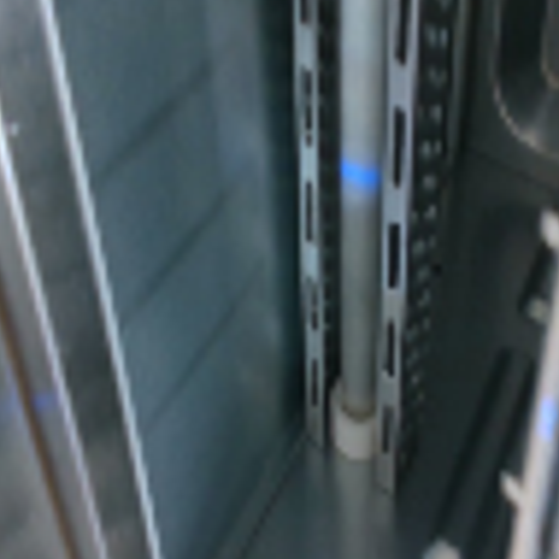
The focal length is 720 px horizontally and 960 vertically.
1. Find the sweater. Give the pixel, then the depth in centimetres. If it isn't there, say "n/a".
n/a
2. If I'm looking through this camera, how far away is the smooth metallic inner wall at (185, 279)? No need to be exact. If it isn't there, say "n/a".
16 cm
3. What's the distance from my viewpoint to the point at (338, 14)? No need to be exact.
17 cm
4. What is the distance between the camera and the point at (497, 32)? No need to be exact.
29 cm
